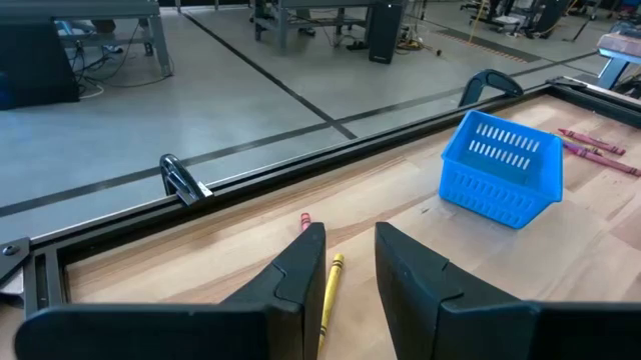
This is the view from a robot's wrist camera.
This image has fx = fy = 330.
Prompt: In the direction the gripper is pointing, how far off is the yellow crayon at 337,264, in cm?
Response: 14.0 centimeters.

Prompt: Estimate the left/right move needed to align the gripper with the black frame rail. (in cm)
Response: 22.0 centimeters left.

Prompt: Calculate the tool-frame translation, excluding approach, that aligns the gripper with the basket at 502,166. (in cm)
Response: 23.0 centimeters right, 7.2 centimeters down.

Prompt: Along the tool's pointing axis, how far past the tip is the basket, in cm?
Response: 32.0 centimeters.

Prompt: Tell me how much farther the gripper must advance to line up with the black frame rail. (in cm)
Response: 12.2 centimeters.

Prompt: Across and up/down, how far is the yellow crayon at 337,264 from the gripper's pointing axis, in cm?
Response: 0.2 centimeters right, 10.5 centimeters down.

